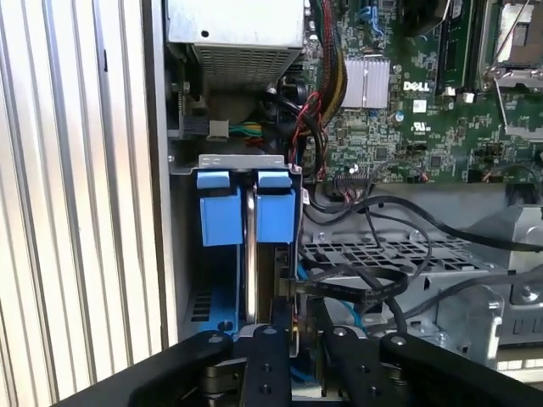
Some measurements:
1. State how much farther from the camera the spot at pixel column 100, row 19 is than the disk at column 252, row 247. Measure in cm. Reply in plain English.
The spot at pixel column 100, row 19 is 9.8 cm farther back.
2. Camera distance of the spot at pixel column 332, row 108 in cm? Reply in plain English.
24.8 cm from the camera.
3. Is the spot at pixel column 484, row 318 more in the foreground than the spot at pixel column 510, row 340? True or false?
true
